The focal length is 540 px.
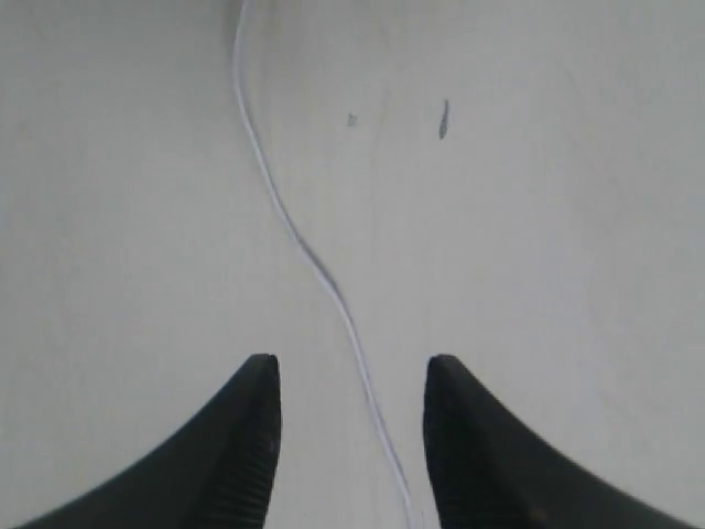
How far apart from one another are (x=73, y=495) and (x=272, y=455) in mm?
111

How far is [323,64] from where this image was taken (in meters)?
0.186

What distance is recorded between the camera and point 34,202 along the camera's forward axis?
182mm

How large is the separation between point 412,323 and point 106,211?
0.109 m

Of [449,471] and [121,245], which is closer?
[449,471]

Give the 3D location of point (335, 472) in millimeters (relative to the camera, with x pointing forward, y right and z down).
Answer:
(182, -5, 77)

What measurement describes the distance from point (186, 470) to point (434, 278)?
0.403 ft

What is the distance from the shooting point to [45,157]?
0.183 metres

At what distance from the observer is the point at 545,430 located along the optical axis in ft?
0.601

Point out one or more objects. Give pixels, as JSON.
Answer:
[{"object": "cable", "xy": [318, 271]}]

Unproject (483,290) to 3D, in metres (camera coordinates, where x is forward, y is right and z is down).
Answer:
(0.184, 0.045, 0.016)

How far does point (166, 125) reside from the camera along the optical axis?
7.24 inches

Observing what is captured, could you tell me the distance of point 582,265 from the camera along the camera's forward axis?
7.27 inches

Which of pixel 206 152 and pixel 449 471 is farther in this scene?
pixel 206 152

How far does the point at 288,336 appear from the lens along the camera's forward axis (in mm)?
183

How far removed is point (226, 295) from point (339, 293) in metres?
0.038

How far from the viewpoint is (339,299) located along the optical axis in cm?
18.3
